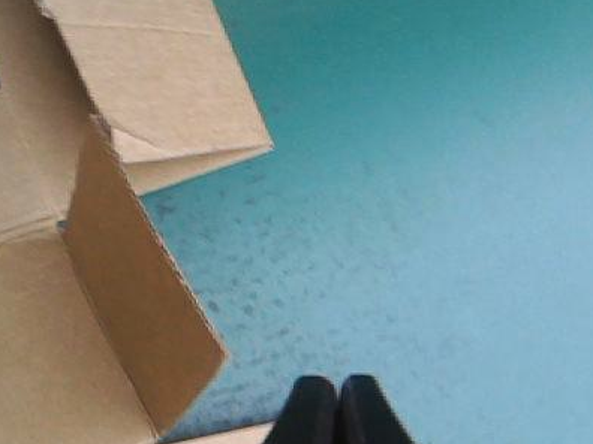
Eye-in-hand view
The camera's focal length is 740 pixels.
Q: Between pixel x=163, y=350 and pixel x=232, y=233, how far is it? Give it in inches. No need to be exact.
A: It's about 3 inches.
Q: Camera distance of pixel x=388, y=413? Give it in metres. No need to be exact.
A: 0.10 metres or so.
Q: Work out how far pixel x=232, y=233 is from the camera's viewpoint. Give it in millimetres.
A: 329 millimetres.
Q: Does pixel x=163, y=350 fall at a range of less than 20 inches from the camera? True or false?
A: true
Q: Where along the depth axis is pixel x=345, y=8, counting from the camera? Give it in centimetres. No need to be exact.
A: That's 38 centimetres.
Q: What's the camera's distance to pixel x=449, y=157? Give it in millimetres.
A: Its depth is about 384 millimetres.
